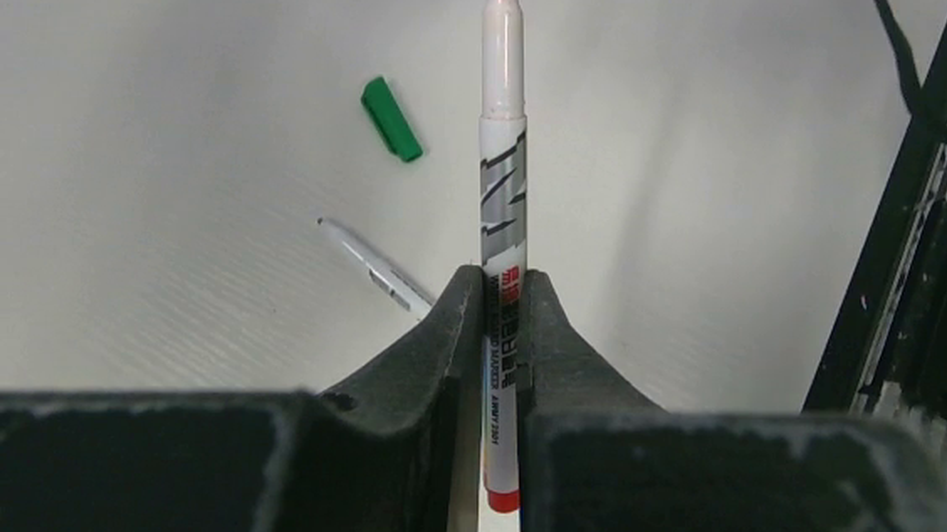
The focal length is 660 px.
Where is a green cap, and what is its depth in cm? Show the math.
Pixel: (378, 99)
Edge pixels: (368, 82), (410, 160)
Size in the image = √((410 - 368)² + (160 - 82)²) = 89 px
Physical size ≈ 4.2 cm
Distance from the camera = focal length × physical size / size in the image = 660 × 4.2 / 89 = 31.1 cm
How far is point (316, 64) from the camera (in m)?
0.31
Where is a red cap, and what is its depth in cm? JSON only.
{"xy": [506, 502], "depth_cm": 14.3}
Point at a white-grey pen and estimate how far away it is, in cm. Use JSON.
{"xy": [381, 272], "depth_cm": 28.8}
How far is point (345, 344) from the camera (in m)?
0.28
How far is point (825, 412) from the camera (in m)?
0.32
